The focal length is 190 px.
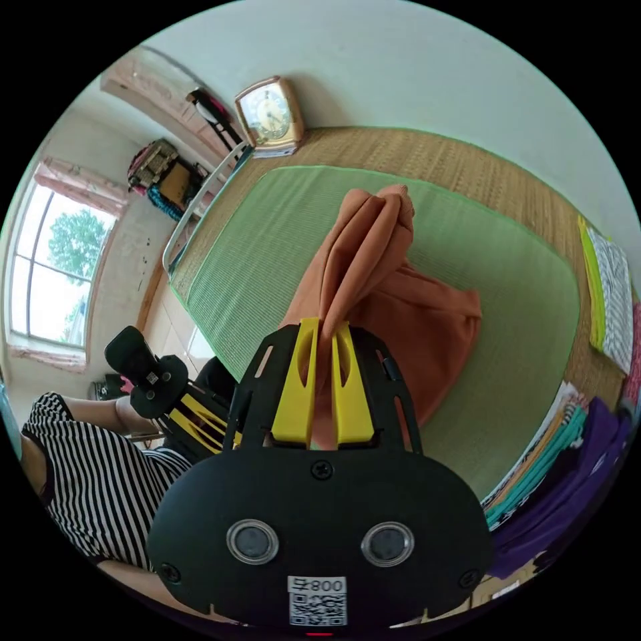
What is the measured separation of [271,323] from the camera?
503 millimetres

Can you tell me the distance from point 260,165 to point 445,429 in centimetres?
122.0

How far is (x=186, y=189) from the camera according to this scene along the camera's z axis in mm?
1505

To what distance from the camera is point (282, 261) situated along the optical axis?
0.528m

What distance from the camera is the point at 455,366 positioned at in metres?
0.289

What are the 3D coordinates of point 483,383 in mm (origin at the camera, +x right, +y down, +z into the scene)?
(315, 115, 278)

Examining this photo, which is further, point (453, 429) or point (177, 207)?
point (177, 207)

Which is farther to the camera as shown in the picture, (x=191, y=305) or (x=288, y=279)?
(x=191, y=305)

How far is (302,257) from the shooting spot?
1.645 ft

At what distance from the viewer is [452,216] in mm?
347

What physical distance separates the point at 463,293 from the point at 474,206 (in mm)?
263

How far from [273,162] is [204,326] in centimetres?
79.0

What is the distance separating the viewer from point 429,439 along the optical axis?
0.981 ft

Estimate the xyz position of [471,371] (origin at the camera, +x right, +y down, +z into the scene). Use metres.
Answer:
(0.290, 0.091, 0.293)

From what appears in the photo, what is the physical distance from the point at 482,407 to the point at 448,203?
1.563 feet

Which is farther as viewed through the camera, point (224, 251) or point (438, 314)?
point (224, 251)

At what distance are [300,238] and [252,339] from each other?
32.5cm

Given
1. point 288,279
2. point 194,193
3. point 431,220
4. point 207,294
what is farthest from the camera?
point 194,193

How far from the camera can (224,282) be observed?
2.038 feet

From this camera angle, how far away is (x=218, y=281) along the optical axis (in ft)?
2.098

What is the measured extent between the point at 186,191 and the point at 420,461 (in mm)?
2729

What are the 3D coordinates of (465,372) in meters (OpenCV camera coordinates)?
(0.276, 0.092, 0.299)

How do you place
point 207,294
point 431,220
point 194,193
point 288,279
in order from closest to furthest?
point 431,220 → point 288,279 → point 207,294 → point 194,193
